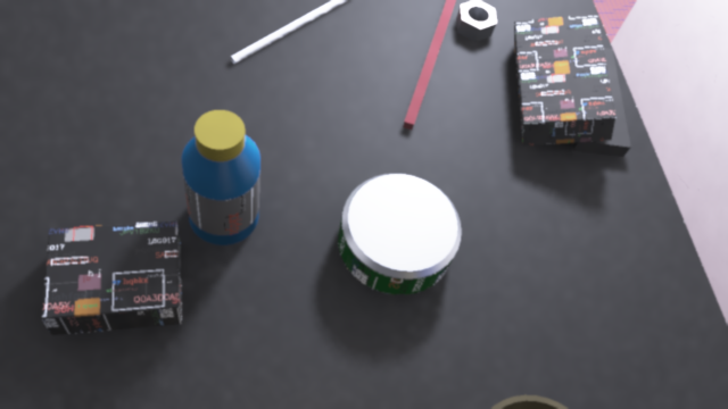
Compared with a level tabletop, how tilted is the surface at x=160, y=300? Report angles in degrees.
0
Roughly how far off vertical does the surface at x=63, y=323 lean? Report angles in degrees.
1
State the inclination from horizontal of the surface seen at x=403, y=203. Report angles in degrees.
0
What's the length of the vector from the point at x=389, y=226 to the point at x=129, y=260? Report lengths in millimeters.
174
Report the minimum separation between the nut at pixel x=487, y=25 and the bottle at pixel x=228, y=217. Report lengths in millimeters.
258
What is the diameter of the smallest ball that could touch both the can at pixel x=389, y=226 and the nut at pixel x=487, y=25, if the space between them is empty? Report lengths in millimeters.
187
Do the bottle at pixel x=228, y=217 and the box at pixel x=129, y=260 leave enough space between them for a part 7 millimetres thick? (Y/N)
Y
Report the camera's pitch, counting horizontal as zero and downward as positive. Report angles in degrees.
57
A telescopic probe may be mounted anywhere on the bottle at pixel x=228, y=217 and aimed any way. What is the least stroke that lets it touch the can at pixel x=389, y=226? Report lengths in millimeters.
59
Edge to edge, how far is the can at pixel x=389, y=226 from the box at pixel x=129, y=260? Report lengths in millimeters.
111
